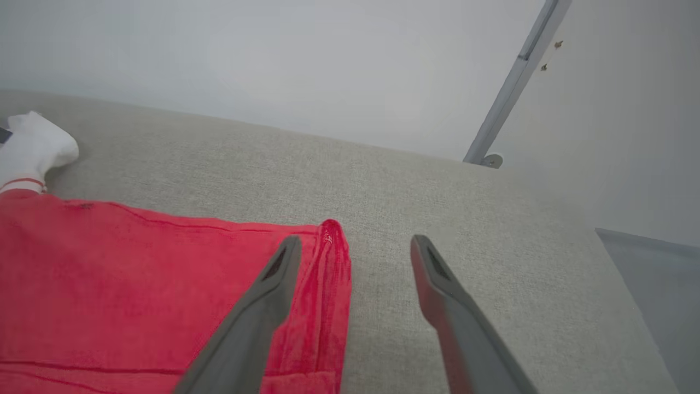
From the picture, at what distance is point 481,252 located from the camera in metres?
0.251

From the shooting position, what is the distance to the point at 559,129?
48.7 cm

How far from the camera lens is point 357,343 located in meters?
0.183

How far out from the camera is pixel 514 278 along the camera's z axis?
9.34 inches

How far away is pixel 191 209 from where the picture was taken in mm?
235

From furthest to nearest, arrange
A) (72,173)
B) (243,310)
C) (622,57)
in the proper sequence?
(622,57) → (72,173) → (243,310)

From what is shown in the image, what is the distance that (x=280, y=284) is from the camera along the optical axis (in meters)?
0.083

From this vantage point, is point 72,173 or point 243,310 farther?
point 72,173

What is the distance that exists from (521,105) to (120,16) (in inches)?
26.18

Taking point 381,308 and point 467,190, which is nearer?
point 381,308

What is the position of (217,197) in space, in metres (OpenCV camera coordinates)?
(-0.122, 0.002, 0.249)

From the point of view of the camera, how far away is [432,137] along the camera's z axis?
0.485 metres

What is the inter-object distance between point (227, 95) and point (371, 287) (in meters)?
0.419

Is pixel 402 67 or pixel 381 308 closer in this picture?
pixel 381 308

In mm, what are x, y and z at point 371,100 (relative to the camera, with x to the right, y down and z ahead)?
(37, -158, 449)

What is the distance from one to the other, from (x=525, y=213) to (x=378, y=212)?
17.4cm

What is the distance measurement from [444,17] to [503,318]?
1.229 feet

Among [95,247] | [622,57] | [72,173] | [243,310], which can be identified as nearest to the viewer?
[243,310]

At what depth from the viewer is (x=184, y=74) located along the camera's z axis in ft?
1.460

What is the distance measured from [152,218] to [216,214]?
4.8 cm

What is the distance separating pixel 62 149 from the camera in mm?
241

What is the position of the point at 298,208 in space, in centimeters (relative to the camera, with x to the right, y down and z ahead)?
(-4.7, 1.2, 25.3)

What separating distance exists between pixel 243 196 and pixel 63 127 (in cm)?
25.2
